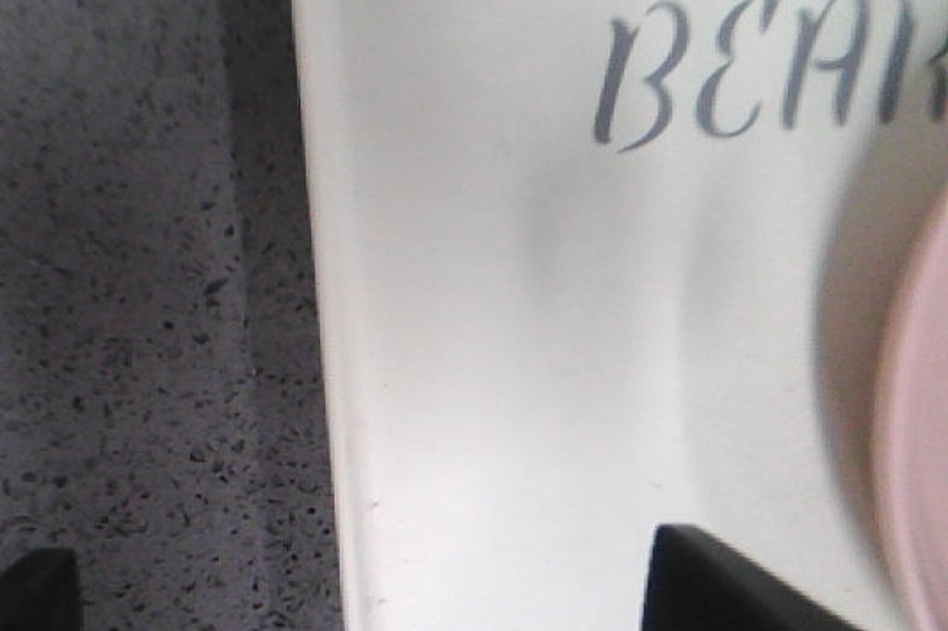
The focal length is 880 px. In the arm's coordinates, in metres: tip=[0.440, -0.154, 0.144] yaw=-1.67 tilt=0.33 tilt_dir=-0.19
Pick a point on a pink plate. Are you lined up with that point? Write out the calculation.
Pink plate: pixel (909, 420)
Spot straight below the gripper: (344, 495)
Gap right in the picture ≈ 0.109 m
Gap up in the picture ≈ 0.019 m
Picture right, in the arm's axes = (cos(yaw), sin(yaw)) = (cos(-1.67), sin(-1.67)) = (-0.099, -0.995)
Picture up, in the arm's axes = (-sin(yaw), cos(yaw)) = (0.995, -0.099)
Move = gap right × picture right + gap up × picture up = 0.109 × (-0.099, -0.995) + 0.019 × (0.995, -0.099) = (0.008, -0.110) m
New position = tip + move = (0.440, -0.154) + (0.008, -0.110) = (0.448, -0.264) m
Distance to move = √(0.008² + (-0.110)²) = 0.110 m
Lined up (within 0.02 m)? 0.110 ≥ 0.02, so no
